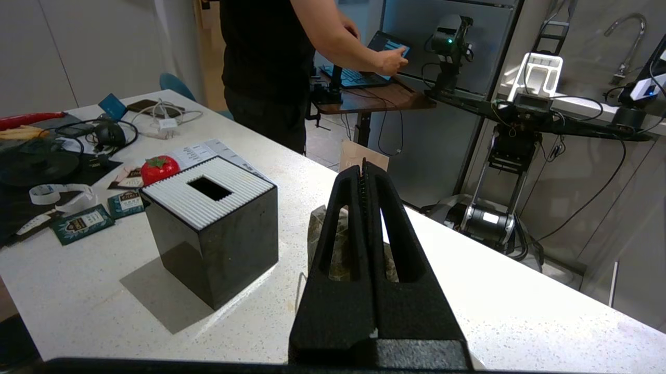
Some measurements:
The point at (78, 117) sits 1004 mm from the camera.
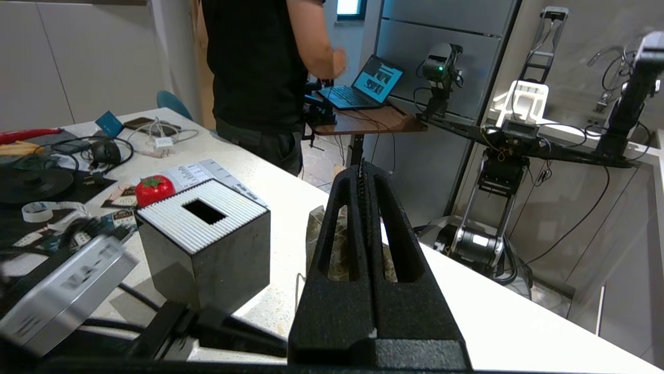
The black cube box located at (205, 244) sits 423 mm from the camera.
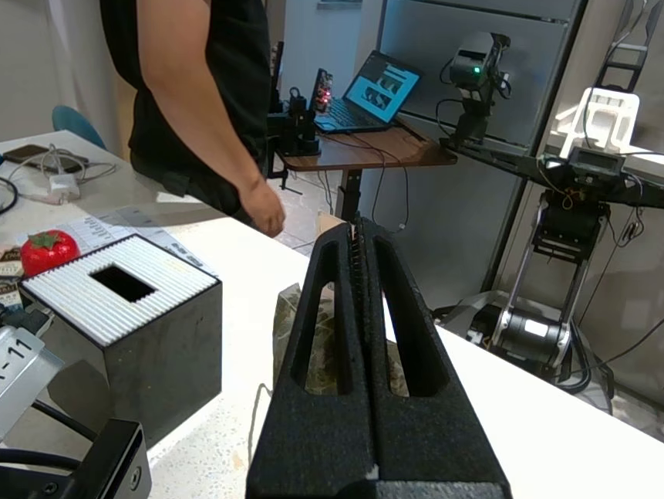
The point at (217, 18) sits 914 mm from the camera.
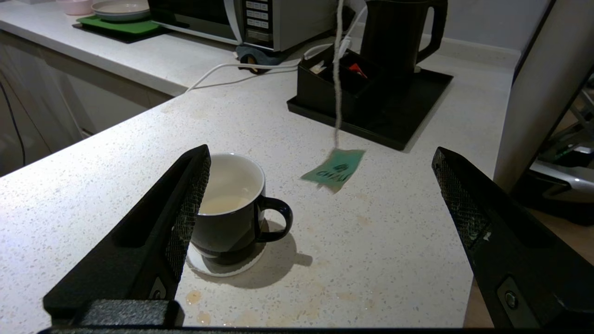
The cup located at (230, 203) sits 289 mm from the camera.
